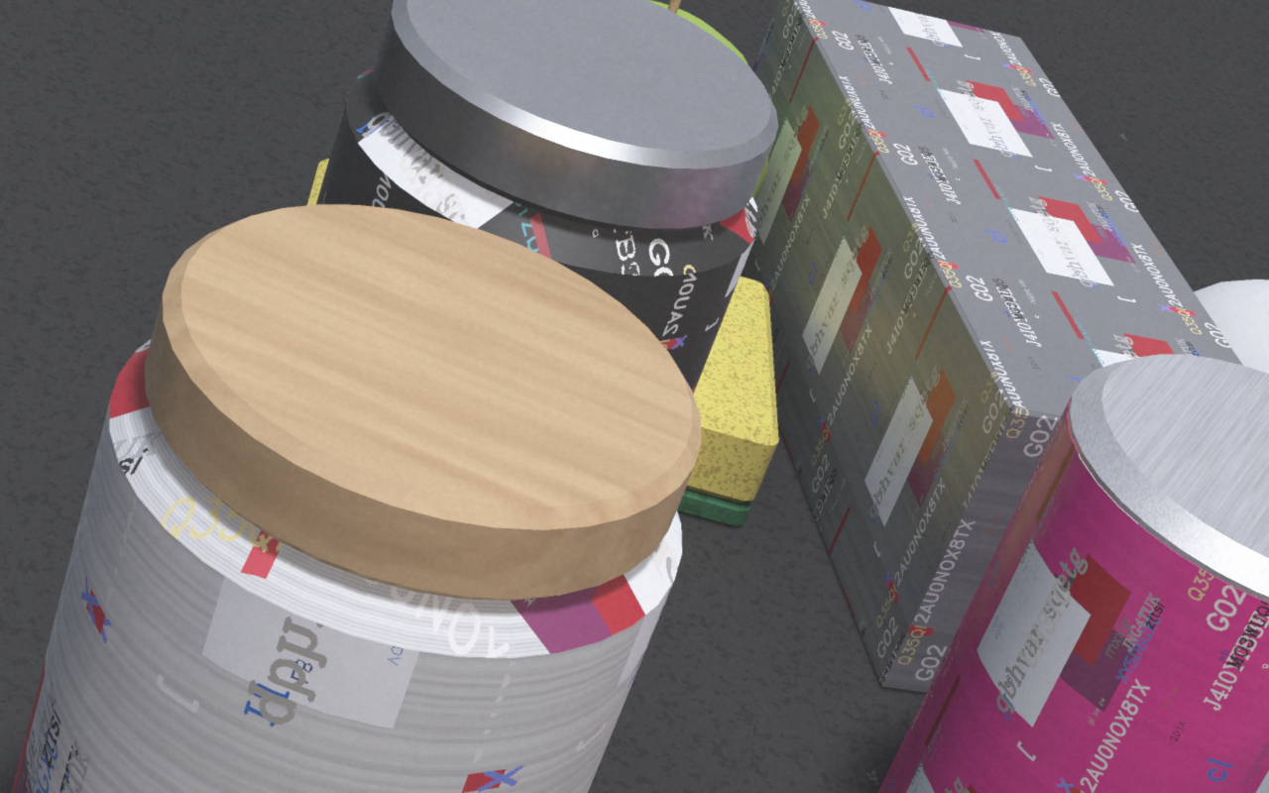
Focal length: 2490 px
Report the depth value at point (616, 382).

approx. 34.0 centimetres

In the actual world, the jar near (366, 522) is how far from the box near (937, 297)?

approx. 24.5 centimetres

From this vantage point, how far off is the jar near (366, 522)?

approx. 30.4 centimetres

